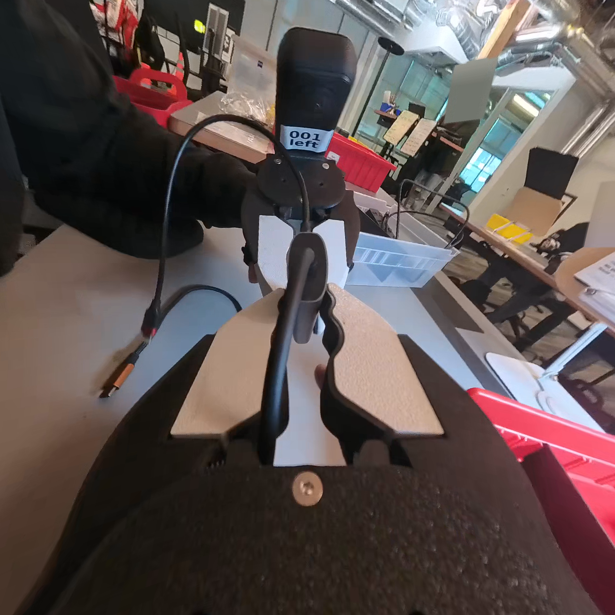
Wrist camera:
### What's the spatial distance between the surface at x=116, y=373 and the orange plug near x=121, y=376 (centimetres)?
Around 0.6 cm.

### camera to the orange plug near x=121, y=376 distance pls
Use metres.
Depth: 0.190 m.

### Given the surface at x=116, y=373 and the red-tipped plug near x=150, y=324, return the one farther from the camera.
The red-tipped plug near x=150, y=324, I'd say.

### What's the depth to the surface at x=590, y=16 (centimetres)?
The camera is 299.1 cm from the surface at x=590, y=16.

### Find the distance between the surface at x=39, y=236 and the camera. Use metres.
It's about 0.348 m away.

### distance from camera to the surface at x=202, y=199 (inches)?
11.7 in or so.

